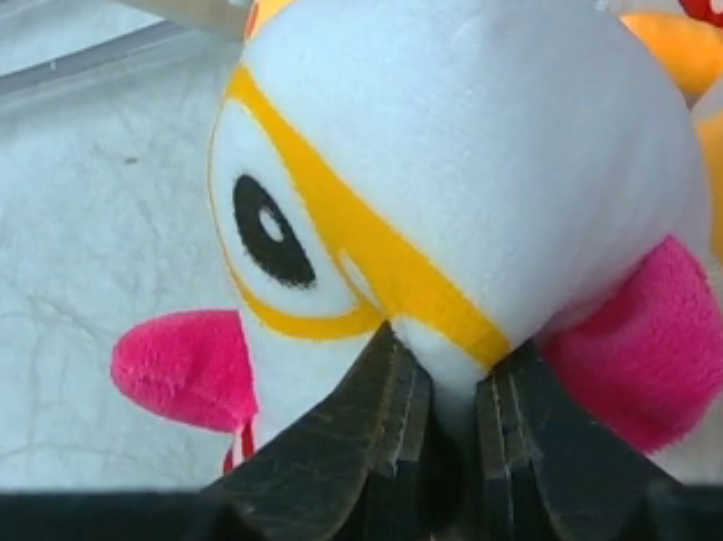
### How much farther off is the spot at pixel (387, 51) than the spot at pixel (353, 401), in inches?
1.0 inches

### I'd like the distance from the camera to the spot at pixel (132, 300). Use inches.
21.5 inches

### Estimate the distance from the camera to the spot at pixel (362, 334). Use inches.
5.7 inches

### I want to know how far the spot at pixel (387, 51) is from the spot at pixel (486, 295). Use inches.
1.6 inches

### How far does the spot at pixel (585, 489) lie from the point of view of this shot, in inches?
3.1 inches

### Depth of the spot at pixel (486, 295) from the viewer, in inches?
4.7 inches

### How far away does the spot at pixel (65, 484) sit from the point where this was shot, in inches?
22.4 inches

### Kindly provide the distance between the spot at pixel (65, 484) and the spot at pixel (132, 300). Use inches.
4.7 inches

